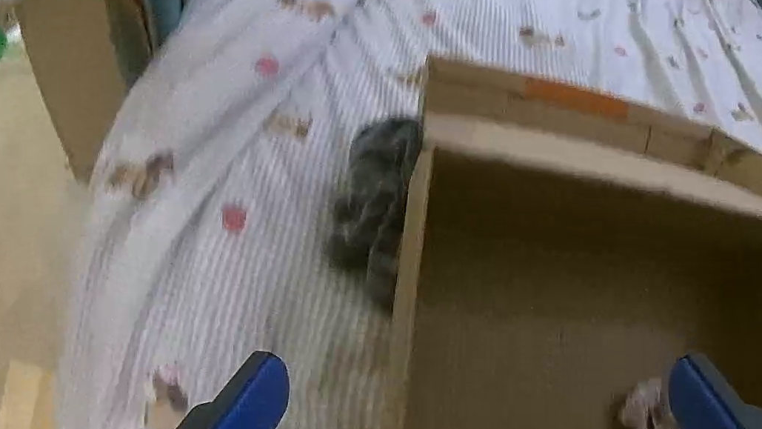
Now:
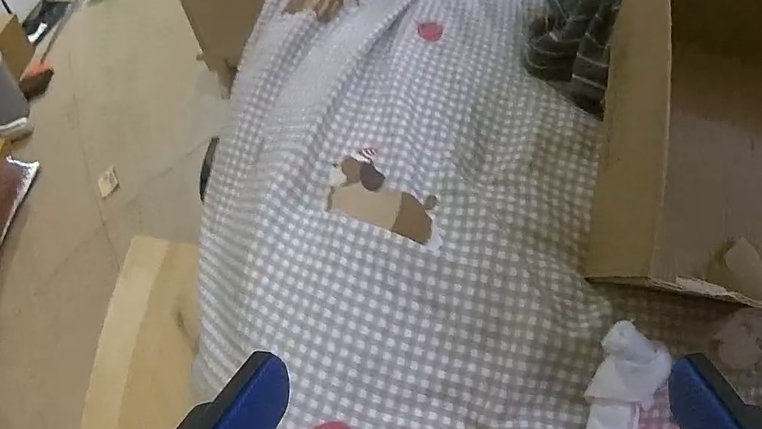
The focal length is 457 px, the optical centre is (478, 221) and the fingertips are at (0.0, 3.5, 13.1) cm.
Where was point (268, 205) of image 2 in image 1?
[98, 412]
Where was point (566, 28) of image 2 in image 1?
[359, 222]
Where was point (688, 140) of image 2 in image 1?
[476, 349]
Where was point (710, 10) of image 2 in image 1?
[496, 209]
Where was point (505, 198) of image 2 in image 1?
[297, 418]
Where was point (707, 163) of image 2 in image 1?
[504, 366]
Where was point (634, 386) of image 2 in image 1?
out of view
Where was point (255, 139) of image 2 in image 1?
[86, 330]
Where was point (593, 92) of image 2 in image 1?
[386, 293]
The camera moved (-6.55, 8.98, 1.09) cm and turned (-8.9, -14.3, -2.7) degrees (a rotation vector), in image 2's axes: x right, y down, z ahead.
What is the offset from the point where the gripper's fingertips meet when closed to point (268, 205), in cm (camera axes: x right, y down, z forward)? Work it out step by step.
Same point in image 1: (98, 412)
Lens distortion: too large to triangulate
Depth ≈ 25.5 cm
Right of the camera ≈ -12.7 cm
Down from the camera ≈ -0.9 cm
From the fingertips = (right, down, depth) - fingertips = (-12.7, -0.9, 25.5) - (0.0, 3.5, 13.1) = (-12.7, -4.4, 12.4) cm
If I closed now, would that point be between the fingertips? no
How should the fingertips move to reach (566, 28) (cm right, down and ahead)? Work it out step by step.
Same point in image 1: (359, 222)
Lens distortion: too large to triangulate
Depth ≈ 30.5 cm
Right of the camera ≈ 6.3 cm
Down from the camera ≈ -13.9 cm
From the fingertips = (right, down, depth) - fingertips = (6.3, -13.9, 30.5) - (0.0, 3.5, 13.1) = (6.3, -17.4, 17.4) cm
If I closed now, would that point be between the fingertips? no
